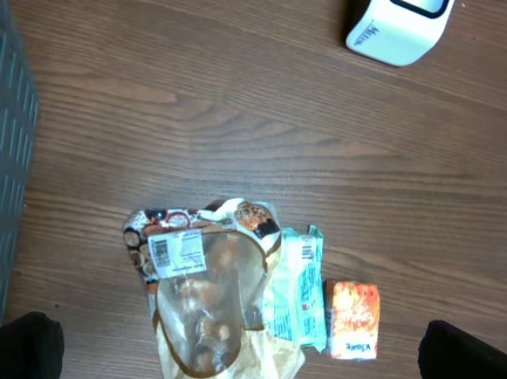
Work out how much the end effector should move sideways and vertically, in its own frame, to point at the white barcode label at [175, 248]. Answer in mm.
57 to the left, 115 down

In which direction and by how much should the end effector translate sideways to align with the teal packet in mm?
52 to the right

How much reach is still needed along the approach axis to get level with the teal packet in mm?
223

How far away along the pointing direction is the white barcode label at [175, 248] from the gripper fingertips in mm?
217

